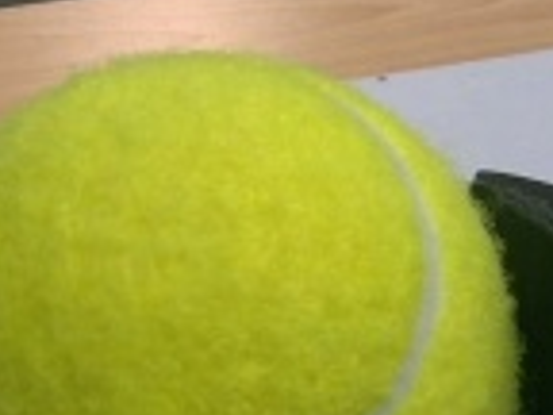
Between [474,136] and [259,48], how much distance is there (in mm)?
108

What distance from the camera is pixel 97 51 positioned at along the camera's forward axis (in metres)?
0.373

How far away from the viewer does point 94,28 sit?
382 millimetres

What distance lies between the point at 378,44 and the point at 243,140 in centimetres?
32.1

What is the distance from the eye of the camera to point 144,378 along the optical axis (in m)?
0.075

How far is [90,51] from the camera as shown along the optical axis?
1.223ft

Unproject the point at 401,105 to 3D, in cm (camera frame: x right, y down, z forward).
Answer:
(4.6, -3.8, 34.0)

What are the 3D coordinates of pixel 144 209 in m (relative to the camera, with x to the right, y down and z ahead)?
(-0.013, 0.000, 0.080)

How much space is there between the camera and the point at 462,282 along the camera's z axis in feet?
0.296

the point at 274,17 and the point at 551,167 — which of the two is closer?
the point at 551,167

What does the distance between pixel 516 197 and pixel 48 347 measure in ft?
0.196

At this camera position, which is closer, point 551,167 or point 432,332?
point 432,332

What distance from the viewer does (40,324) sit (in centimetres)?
7.7

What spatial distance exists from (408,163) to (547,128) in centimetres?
26.1

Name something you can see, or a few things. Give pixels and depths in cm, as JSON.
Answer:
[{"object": "yellow-green tennis ball", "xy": [205, 366], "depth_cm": 7.6}]

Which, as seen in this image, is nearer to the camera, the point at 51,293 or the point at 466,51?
the point at 51,293

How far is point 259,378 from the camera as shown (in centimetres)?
7.6

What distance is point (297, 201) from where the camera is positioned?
0.083 meters
